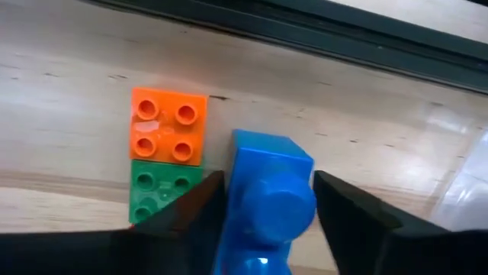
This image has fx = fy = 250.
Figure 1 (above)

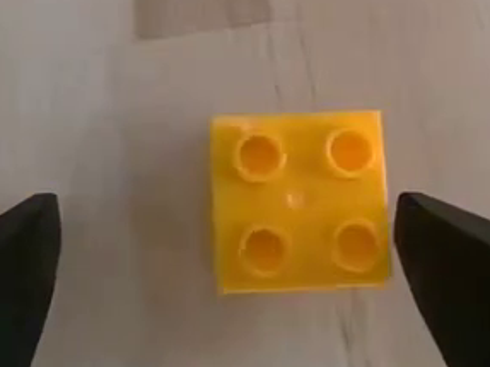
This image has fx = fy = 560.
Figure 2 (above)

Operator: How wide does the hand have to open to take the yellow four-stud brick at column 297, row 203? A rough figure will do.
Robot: About 0.03 m
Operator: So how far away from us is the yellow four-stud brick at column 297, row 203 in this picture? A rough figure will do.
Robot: About 0.10 m
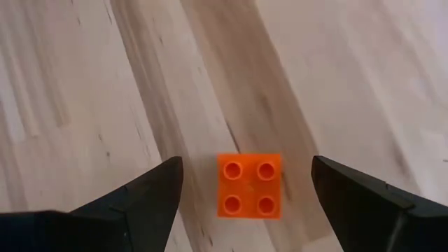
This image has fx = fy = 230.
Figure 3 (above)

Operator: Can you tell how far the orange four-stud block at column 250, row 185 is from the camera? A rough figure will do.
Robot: About 0.11 m
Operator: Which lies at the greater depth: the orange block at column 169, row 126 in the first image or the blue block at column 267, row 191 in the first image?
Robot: The orange block
